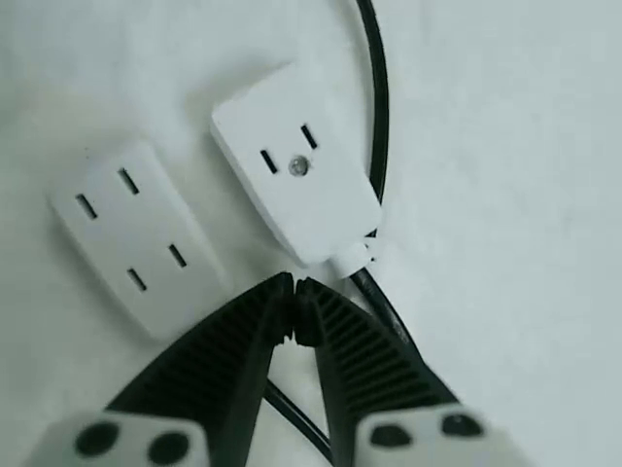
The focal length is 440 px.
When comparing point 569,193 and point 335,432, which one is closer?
point 335,432

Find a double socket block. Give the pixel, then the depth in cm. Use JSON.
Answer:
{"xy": [137, 234], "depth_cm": 13.0}

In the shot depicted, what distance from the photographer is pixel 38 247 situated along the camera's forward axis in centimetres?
13.7

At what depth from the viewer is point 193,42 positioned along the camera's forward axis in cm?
13.8

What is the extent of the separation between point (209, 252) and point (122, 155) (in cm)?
3.8

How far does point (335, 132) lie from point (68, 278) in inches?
3.74

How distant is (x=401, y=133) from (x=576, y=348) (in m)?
0.10

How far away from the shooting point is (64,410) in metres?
0.14

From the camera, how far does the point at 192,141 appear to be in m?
0.14

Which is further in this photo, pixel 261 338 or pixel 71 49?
pixel 71 49

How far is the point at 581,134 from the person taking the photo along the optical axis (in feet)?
0.50

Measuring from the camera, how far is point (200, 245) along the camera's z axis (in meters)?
0.13

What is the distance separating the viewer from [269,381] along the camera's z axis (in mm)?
145

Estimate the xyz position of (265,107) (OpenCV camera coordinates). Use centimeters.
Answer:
(-1.6, -3.7, 12.7)

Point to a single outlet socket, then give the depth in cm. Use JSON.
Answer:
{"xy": [296, 190], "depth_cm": 12.9}

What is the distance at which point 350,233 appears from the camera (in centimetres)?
13.2

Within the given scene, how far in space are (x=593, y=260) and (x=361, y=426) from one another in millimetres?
122

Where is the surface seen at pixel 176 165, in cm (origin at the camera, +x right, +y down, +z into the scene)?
(-4.6, -2.2, 14.0)

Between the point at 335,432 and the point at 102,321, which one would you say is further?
the point at 102,321
